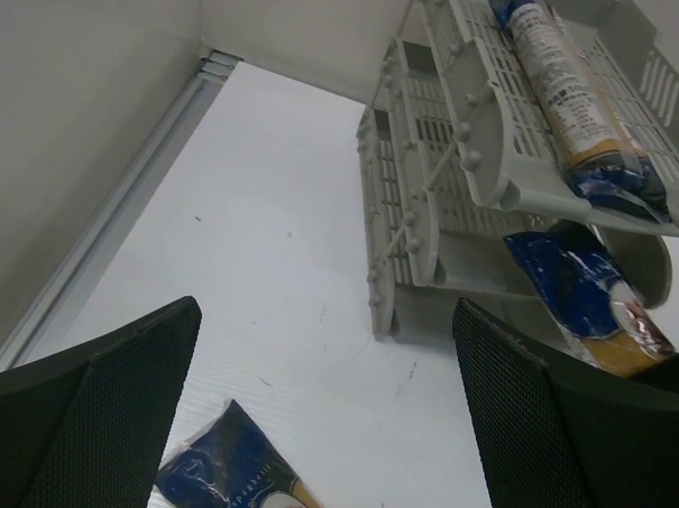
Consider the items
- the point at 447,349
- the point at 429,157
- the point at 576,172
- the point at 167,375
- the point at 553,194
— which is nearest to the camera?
the point at 167,375

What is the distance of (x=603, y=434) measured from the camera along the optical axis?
2.43 inches

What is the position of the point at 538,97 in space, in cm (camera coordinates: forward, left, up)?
(37.2, -16.9, 13.4)

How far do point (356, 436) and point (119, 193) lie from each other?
0.362 meters

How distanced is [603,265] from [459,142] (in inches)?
5.43

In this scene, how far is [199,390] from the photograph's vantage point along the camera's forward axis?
380 millimetres

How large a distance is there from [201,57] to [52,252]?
381mm

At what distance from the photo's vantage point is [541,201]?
27.9 centimetres

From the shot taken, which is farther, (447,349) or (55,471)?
(447,349)

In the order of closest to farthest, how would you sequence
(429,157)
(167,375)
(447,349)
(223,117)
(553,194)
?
(167,375), (553,194), (429,157), (447,349), (223,117)

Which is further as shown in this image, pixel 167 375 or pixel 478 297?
pixel 478 297

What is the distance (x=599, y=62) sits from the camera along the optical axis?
462mm

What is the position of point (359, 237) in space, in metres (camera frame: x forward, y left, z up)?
(0.525, -0.024, 0.020)

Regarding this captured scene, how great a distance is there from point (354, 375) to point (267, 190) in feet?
0.792

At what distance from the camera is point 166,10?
525 mm

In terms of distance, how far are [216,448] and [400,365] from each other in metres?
0.194

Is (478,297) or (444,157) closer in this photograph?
(444,157)

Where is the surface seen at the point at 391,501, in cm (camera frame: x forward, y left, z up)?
(36.8, -4.4, -20.9)

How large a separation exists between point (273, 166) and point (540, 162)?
0.329 meters

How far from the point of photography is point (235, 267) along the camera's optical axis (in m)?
0.458

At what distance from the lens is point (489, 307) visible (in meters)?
0.508

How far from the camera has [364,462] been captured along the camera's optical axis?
381 mm

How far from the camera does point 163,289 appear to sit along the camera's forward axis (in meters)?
0.424
